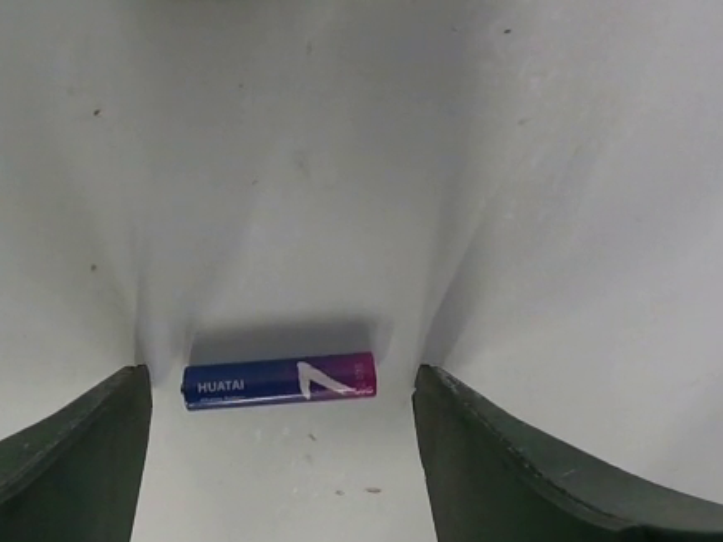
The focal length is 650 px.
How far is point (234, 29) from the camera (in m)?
0.115
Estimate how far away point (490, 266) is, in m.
0.138
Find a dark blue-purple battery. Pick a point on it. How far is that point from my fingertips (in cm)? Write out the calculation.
Where the fingertips would meet: at (280, 379), depth ≈ 14.9 cm
Dark blue-purple battery: at (302, 380), depth ≈ 14.4 cm
Forward = object depth - fingertip depth = 14.4 - 14.9 = -0.5 cm
Right of the fingertips ≈ 0.5 cm
Down from the fingertips ≈ 0.0 cm
Straight-line distance = sqrt(forward^2 + right^2 + down^2) = sqrt((-0.5)^2 + 0.5^2 + 0.0^2) = 0.7 cm
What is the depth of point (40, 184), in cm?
13.0
